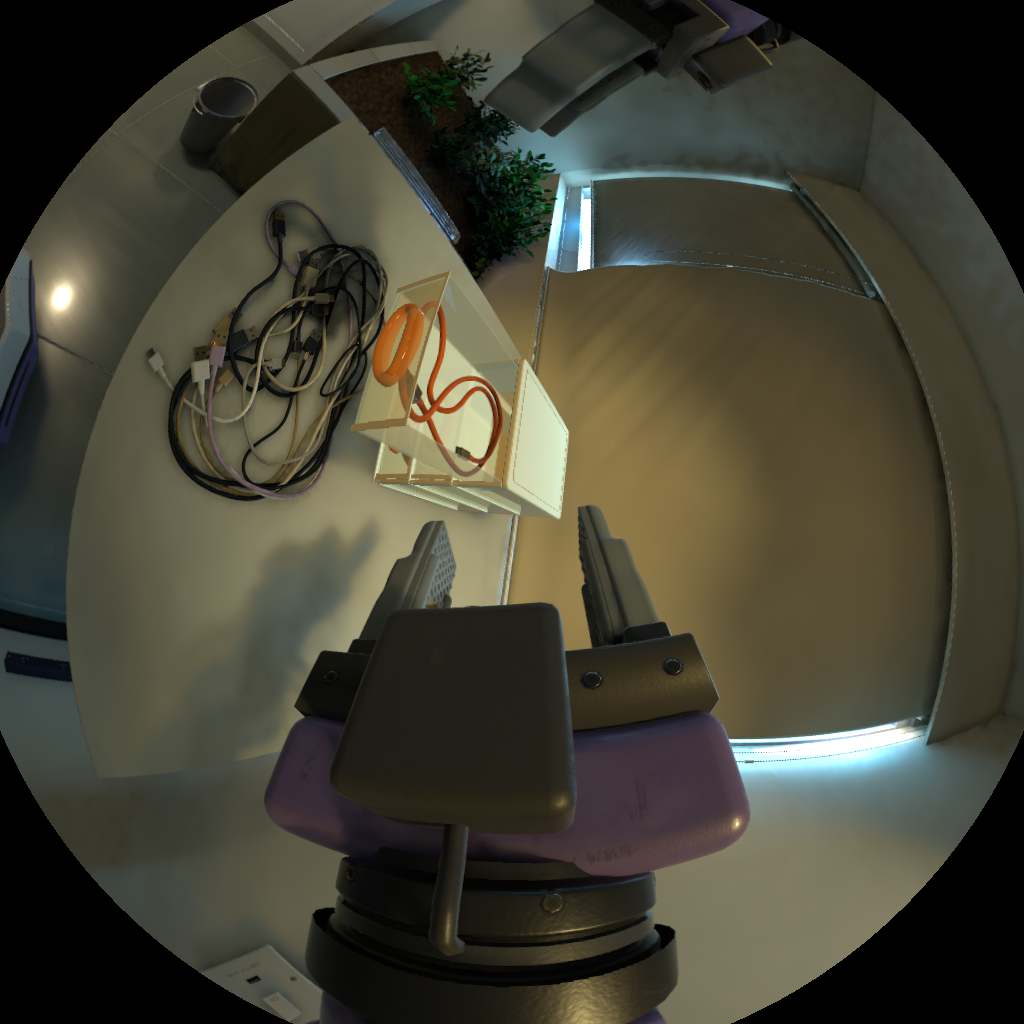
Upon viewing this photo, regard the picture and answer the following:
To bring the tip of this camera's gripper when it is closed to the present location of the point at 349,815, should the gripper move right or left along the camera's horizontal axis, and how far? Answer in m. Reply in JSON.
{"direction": "left", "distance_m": 0.029}

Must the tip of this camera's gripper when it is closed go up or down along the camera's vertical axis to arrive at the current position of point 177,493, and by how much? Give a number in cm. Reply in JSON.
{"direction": "up", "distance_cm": 2.7}

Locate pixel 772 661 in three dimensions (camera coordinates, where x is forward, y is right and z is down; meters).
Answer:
(0.532, 0.575, 0.330)

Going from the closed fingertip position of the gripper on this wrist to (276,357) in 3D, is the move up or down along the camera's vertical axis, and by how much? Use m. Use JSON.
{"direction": "up", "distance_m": 0.163}

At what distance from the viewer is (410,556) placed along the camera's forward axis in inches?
5.04

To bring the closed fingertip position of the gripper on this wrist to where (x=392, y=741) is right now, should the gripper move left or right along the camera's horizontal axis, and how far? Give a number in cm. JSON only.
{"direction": "left", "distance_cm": 1.6}

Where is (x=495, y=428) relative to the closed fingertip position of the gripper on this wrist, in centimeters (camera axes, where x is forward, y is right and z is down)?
(24.8, -2.1, -11.6)

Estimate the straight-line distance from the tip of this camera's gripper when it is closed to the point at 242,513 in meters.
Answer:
0.259

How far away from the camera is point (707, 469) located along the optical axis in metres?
0.684

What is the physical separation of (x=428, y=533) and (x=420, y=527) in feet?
1.213

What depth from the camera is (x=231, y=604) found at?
0.735 ft

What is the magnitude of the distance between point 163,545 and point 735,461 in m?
0.955

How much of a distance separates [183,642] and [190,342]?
25.3 cm

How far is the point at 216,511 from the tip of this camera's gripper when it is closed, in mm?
262

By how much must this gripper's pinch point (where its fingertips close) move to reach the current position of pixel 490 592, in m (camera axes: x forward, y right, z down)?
(0.588, -0.050, 0.170)

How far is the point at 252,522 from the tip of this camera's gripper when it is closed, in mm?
258

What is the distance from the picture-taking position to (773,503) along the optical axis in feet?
1.991

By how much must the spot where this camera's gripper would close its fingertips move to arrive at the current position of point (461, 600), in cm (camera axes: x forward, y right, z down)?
(46.9, -9.8, 15.8)

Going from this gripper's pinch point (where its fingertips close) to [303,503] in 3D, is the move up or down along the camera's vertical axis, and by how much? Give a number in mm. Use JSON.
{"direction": "up", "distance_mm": 21}

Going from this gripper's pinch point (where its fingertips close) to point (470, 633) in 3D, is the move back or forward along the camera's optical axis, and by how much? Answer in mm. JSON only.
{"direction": "back", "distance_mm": 108}
